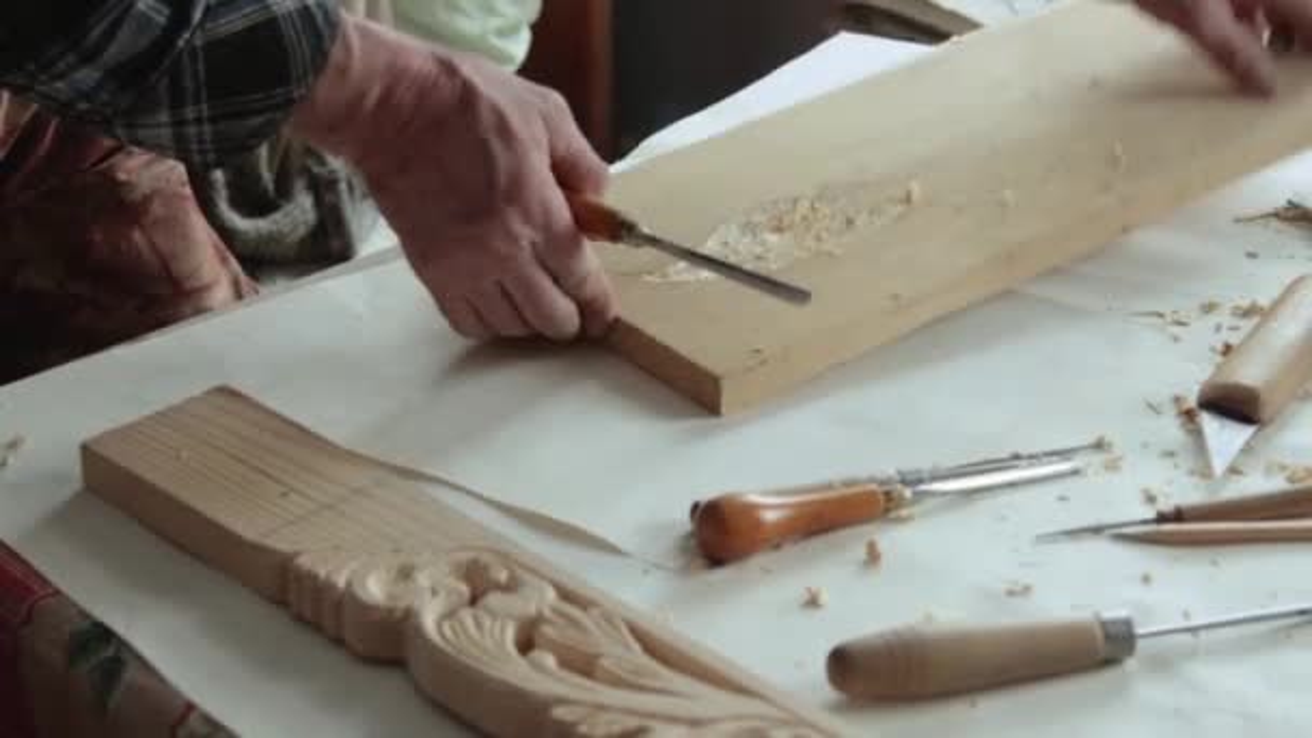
The maximum extent of the chisel with orange handle at x=855, y=501 is roughly 0.2 m.
Relative to the camera, the carving knife at x=639, y=236 sits at a depth of 1.4 m.
